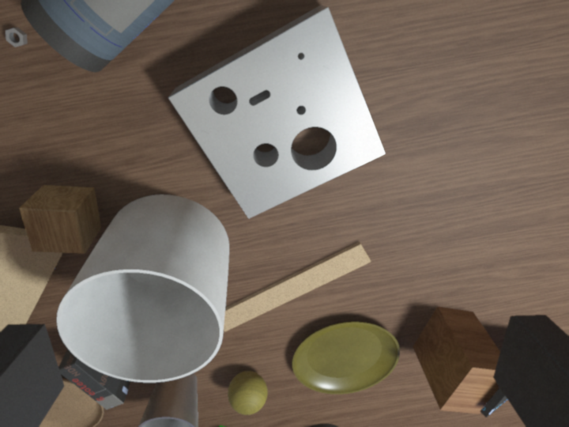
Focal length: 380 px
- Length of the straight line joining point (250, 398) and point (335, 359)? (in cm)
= 13.2
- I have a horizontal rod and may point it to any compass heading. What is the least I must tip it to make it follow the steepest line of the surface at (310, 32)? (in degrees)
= 0
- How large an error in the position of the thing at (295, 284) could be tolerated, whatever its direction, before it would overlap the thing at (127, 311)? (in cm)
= 4.6
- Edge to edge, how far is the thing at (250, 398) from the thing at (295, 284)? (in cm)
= 7.8
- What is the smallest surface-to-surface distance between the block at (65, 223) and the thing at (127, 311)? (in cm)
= 0.7
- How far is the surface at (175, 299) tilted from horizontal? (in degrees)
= 89
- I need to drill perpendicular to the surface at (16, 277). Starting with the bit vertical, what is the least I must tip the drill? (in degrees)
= 25
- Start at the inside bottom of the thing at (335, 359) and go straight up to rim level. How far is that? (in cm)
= 1.2
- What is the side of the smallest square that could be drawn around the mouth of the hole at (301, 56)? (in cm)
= 0.6
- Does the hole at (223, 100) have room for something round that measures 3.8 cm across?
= No
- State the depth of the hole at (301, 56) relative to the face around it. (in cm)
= 1.0
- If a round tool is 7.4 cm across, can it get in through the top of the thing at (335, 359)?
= Yes
